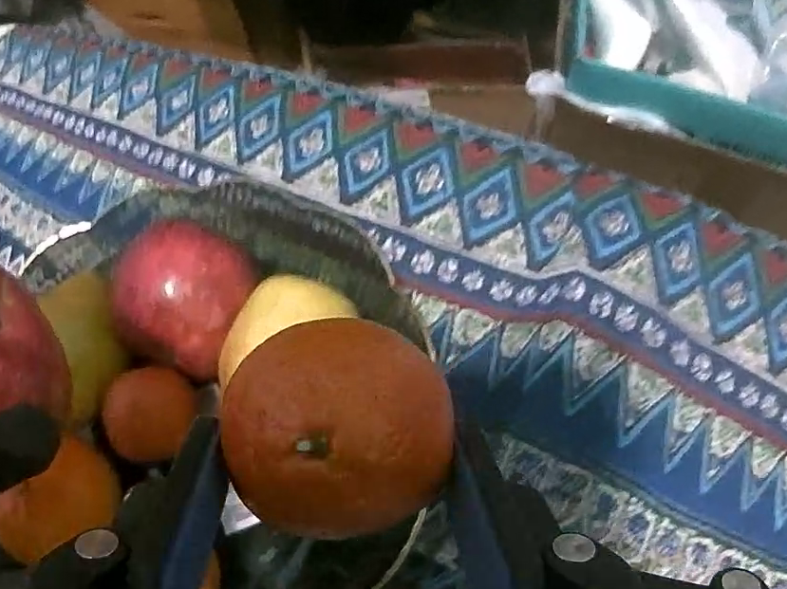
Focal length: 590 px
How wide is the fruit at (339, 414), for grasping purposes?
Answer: Approx. 4.1 centimeters
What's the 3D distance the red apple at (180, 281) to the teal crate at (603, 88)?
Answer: Approx. 30.6 centimeters
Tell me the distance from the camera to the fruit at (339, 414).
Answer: Approx. 9.4 centimeters
